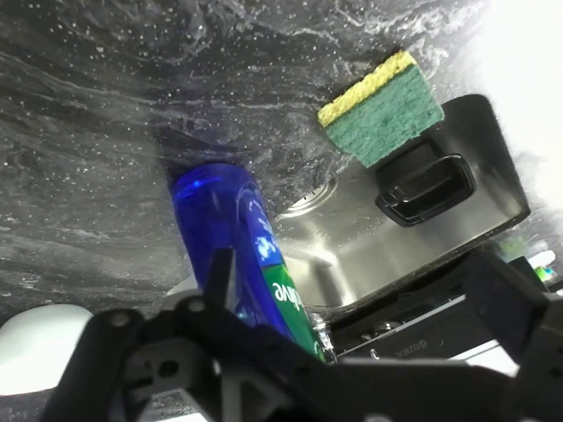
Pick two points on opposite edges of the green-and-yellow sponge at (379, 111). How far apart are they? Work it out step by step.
Real size ≈ 7.2 cm
Edges: (334, 142), (426, 81)
Size in pixels = √((426 - 334)² + (142 - 81)²) = 110 px
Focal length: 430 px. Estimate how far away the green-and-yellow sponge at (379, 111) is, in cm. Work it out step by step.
Depth = focal length · real size / size in pixels = 430 · 7.2 / 110 = 28.1 cm
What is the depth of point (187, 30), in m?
0.208
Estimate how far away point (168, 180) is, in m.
0.305
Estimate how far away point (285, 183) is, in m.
0.366
